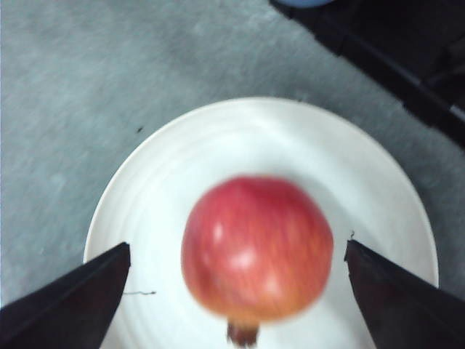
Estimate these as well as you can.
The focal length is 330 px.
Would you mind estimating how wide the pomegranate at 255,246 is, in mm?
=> 77mm
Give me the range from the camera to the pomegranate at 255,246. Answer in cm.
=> 14.4cm
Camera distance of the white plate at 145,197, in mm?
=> 219mm
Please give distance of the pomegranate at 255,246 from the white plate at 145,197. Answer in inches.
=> 4.1in
